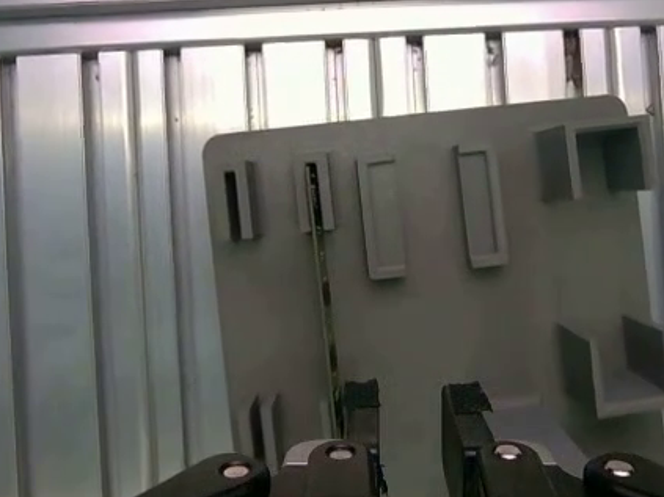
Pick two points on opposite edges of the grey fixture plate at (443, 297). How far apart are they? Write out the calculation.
Actual size ≈ 20.6 cm
Opposite edges: (223, 347), (647, 302)
Apparent size = √((647 − 223)² + (347 − 302)²) = 426 px
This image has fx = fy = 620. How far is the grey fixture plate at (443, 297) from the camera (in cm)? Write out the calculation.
Distance from the camera = focal length × actual size ÷ apparent size = 620 × 20.6 ÷ 426 = 30.0 cm
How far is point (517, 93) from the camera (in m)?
0.31
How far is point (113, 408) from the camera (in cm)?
29.8
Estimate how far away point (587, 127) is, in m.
0.26
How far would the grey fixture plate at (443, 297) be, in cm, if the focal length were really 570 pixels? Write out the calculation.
Distance from the camera = focal length × actual size ÷ apparent size = 570 × 20.6 ÷ 426 = 27.6 cm
